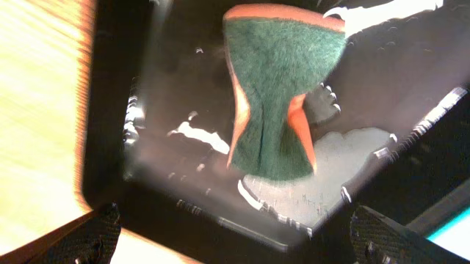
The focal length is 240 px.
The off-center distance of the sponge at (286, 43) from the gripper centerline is 2.2 cm to the right.
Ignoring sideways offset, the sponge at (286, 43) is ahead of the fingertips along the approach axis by 3.6 cm.
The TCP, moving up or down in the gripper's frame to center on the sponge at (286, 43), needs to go 6.2 cm up.
